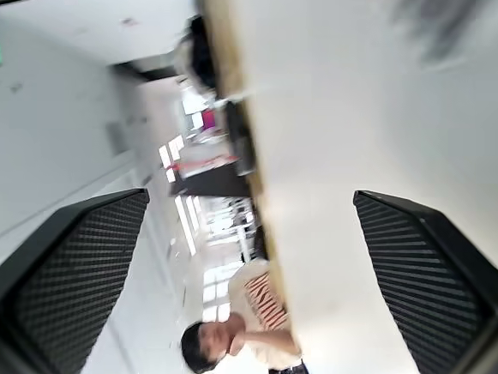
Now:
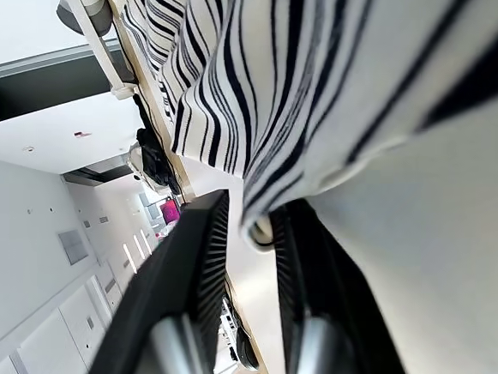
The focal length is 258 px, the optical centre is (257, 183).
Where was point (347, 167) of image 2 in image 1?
out of view
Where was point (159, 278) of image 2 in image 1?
on the gripper
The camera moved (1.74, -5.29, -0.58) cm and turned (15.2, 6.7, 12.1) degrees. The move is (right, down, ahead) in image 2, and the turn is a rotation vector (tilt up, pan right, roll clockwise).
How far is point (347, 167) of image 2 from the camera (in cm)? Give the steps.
Match in image 1: out of view, so can't triangulate
Depth ≈ 7.5 cm
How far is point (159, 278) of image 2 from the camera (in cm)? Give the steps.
Match in image 1: it moves with the camera, so can't triangulate
Depth ≈ 6.1 cm
